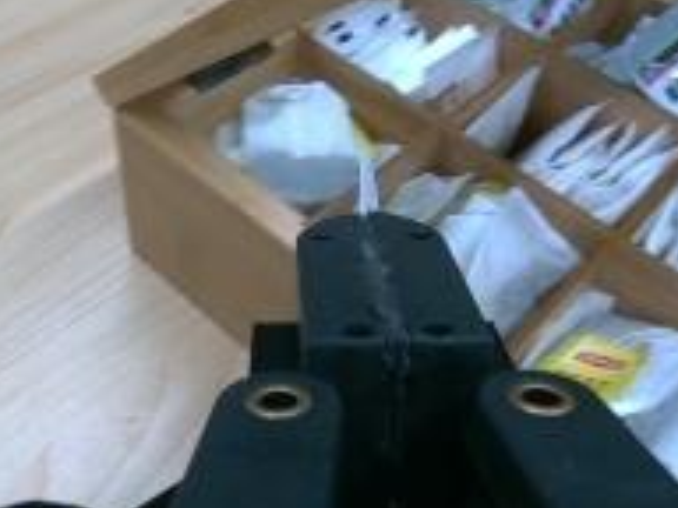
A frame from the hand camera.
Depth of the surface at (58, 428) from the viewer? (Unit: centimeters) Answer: 25.4
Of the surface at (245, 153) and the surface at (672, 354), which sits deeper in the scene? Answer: surface at (245, 153)
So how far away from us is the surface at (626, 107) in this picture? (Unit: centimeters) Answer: 29.2
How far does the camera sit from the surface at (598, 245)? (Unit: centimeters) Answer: 24.3
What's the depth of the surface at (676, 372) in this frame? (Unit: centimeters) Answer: 22.0
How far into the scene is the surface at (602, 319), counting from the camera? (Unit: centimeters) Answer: 24.9
